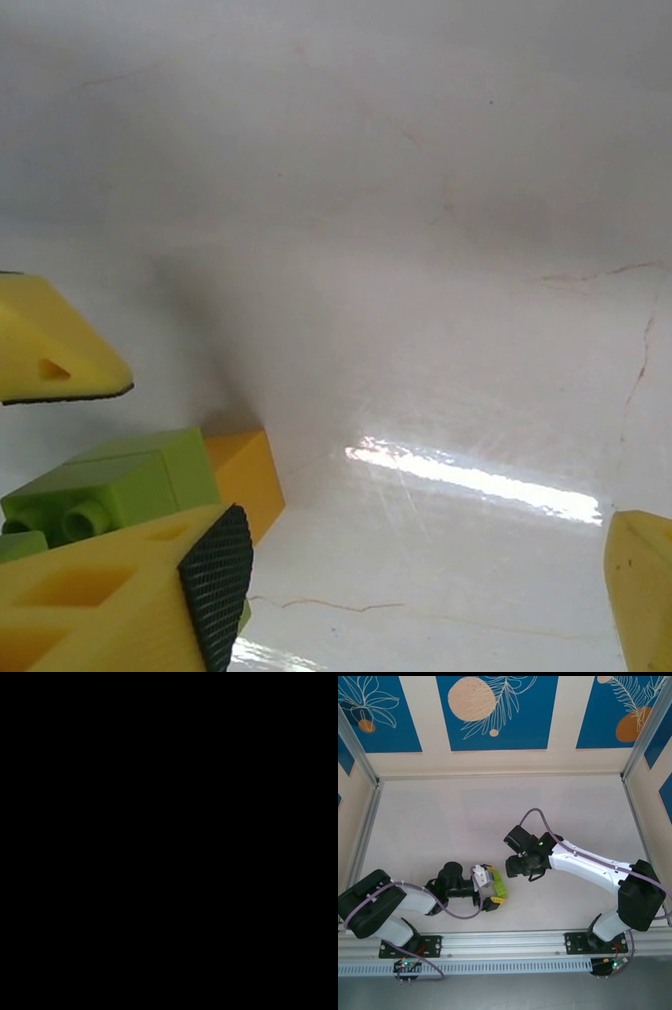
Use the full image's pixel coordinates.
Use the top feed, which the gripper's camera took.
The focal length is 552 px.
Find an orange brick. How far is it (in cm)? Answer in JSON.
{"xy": [247, 478], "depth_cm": 18.7}
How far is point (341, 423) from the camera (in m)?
0.197
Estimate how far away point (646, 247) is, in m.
0.170
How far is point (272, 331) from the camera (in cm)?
19.3
